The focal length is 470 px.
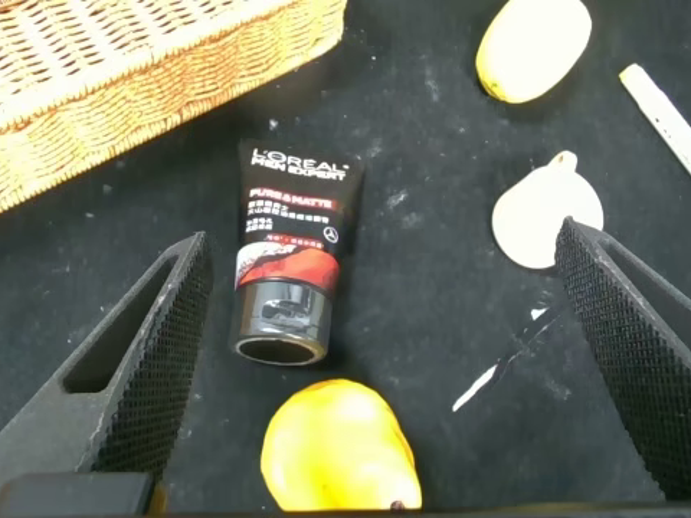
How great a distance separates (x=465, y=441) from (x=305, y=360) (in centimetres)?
10.6

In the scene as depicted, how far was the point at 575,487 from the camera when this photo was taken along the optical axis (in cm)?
26.7

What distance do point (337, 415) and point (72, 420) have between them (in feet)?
0.478

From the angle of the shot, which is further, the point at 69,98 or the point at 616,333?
the point at 69,98

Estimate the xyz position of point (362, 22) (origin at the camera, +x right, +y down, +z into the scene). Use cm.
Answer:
(1.2, -16.4, 32.0)

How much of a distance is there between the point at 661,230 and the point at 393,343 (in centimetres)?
21.9

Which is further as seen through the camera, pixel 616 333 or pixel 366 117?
pixel 366 117

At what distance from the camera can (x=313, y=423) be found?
20.0cm

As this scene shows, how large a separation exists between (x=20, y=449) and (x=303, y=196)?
203 millimetres

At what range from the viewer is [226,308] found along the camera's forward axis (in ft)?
0.829

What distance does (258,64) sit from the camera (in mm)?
273

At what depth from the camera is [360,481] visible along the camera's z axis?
174mm

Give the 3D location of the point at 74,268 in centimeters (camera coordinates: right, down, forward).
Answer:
(-14.2, 0.5, 24.2)

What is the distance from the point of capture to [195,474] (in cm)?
22.9

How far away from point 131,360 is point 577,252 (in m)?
0.098

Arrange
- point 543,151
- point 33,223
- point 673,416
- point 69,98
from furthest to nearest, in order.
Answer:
point 543,151 > point 33,223 > point 69,98 > point 673,416

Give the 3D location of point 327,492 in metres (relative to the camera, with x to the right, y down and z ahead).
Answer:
(-0.007, 0.094, 0.186)

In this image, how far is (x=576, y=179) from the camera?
28.0 cm

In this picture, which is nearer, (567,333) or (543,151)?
(567,333)

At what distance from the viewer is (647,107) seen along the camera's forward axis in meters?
0.350

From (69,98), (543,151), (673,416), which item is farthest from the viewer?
(543,151)

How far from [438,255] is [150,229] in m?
0.168

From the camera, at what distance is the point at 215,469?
9.12 inches
